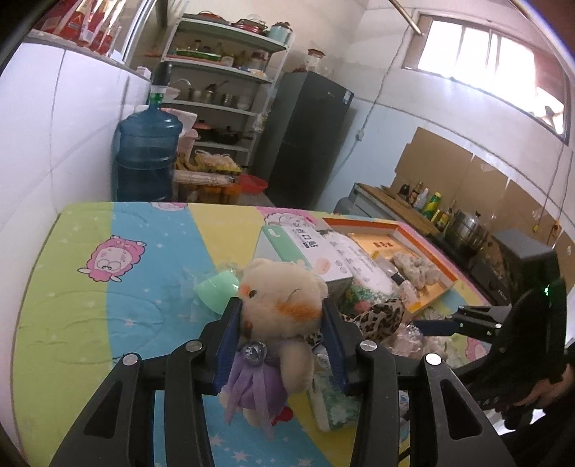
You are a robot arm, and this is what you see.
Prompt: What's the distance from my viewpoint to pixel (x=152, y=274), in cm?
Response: roughly 21.1 centimeters

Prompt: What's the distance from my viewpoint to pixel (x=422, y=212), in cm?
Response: roughly 145.4 centimeters

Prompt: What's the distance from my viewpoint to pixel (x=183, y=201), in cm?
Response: roughly 90.2 centimeters

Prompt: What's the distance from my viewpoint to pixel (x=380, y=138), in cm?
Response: roughly 177.2 centimeters

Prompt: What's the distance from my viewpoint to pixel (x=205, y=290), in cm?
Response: roughly 19.0 centimeters

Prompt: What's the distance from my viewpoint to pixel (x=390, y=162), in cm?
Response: roughly 172.7 centimeters

